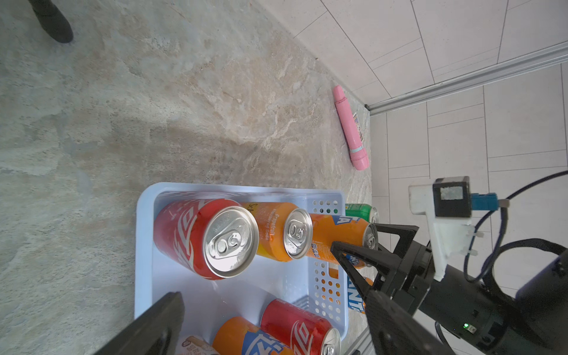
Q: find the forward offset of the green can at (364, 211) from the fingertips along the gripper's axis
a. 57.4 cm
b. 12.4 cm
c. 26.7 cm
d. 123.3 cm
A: c
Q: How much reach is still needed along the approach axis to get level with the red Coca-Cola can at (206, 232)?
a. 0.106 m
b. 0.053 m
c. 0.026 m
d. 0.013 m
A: b
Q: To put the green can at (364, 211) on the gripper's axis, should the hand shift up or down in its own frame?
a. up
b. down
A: b
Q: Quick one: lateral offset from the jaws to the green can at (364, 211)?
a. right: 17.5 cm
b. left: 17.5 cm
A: a
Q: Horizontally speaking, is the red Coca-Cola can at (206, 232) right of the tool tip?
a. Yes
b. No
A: b
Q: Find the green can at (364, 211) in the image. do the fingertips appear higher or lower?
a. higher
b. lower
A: b
